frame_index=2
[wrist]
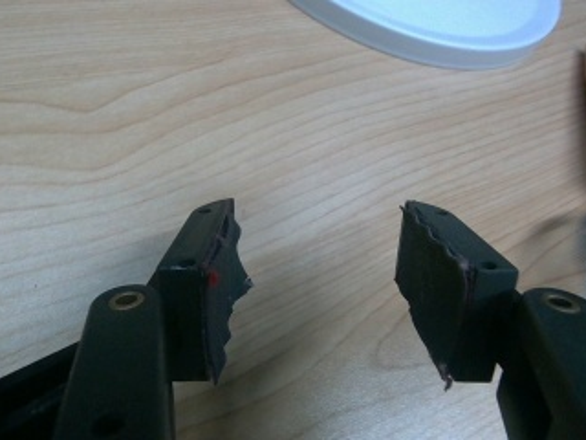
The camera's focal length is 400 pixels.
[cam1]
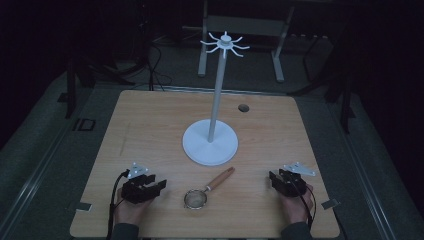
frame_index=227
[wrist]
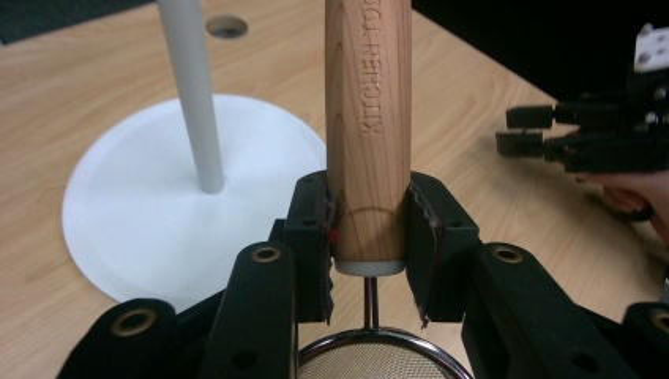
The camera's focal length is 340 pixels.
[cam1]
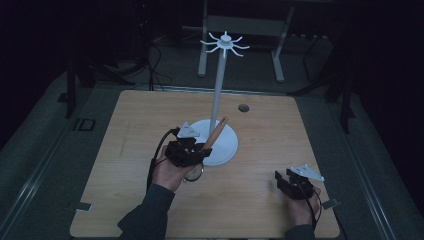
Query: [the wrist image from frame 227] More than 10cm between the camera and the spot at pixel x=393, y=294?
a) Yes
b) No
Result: a)
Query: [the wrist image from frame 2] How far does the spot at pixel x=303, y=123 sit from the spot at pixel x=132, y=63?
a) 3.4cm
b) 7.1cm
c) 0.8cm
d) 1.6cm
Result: b)
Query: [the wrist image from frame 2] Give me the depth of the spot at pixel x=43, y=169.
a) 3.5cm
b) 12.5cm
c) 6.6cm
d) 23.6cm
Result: b)
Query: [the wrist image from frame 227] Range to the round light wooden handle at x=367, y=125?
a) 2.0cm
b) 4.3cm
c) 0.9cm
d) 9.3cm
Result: d)
